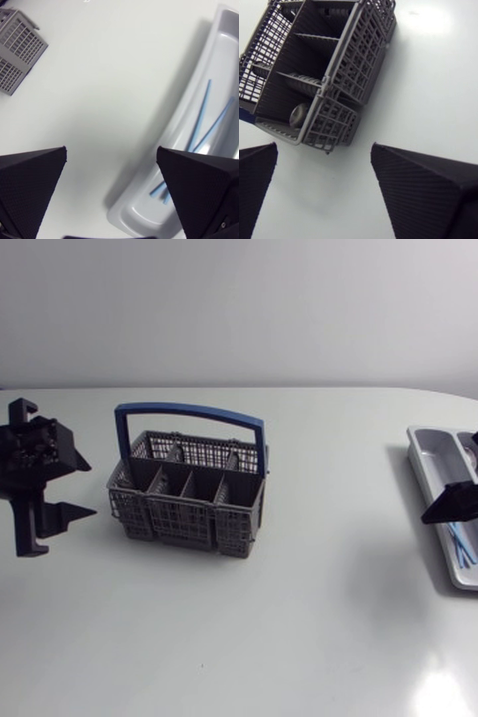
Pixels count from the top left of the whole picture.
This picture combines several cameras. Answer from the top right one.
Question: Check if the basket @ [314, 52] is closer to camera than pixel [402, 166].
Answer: No.

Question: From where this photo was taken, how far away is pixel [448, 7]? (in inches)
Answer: 10.0 inches.

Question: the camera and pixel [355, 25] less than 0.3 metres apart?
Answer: Yes.

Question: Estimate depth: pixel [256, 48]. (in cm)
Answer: 23.9 centimetres.

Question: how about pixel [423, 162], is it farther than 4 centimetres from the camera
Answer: Yes.

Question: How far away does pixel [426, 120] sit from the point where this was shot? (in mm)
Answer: 249 millimetres.

